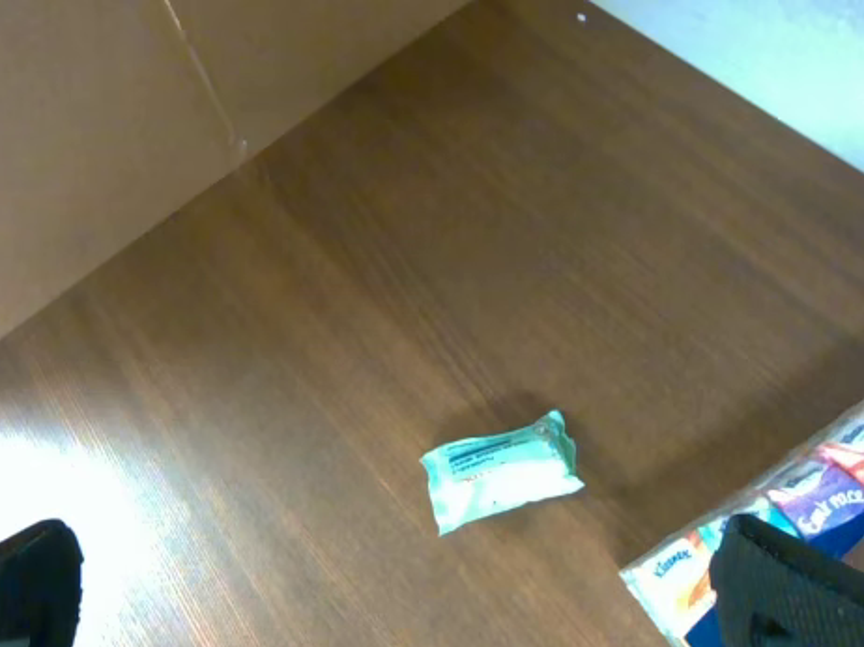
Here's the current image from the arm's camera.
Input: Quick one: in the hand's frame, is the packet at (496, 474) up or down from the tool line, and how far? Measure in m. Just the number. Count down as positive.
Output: 0.211
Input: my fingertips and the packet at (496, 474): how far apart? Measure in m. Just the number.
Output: 0.358
